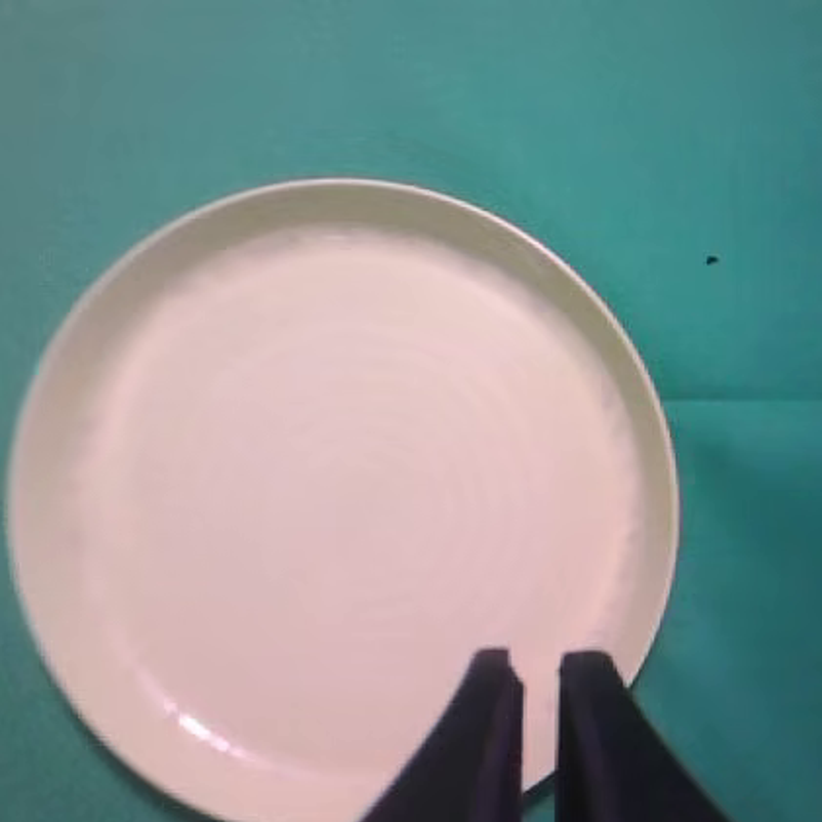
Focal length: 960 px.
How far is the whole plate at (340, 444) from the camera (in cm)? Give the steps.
Actual size ≈ 20.4 cm
Edges: (20, 591), (660, 412)
Size in pixels = sqrt((660 - 20)^2 + (591 - 412)^2) = 665 px
Depth = focal length * actual size / size in pixels = 960 * 20.4 / 665 = 29.4 cm
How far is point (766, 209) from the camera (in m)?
0.32
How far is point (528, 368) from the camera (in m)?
0.31
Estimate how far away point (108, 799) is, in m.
0.31
